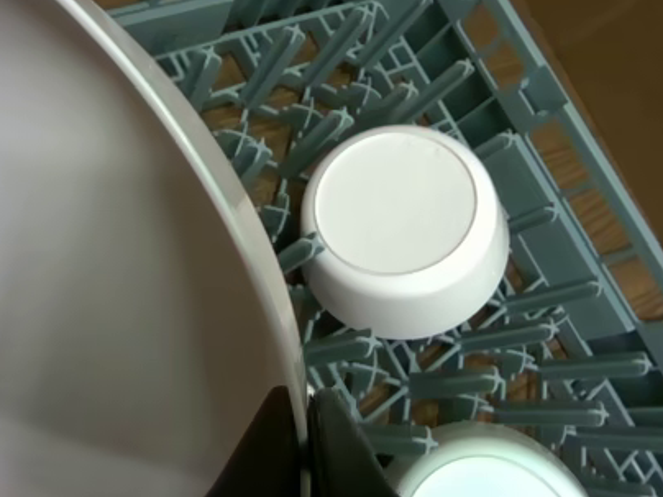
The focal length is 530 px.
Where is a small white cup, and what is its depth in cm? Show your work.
Location: (402, 214)
Edges: (405, 127), (405, 338)
Size in the image = 338 - 127 = 211 px
Actual size ~ 10.9 cm
Depth = focal length * actual size / size in the image = 530 * 10.9 / 211 = 27.4 cm
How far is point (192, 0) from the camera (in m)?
0.295
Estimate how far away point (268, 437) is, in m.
0.074
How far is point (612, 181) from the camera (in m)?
0.329
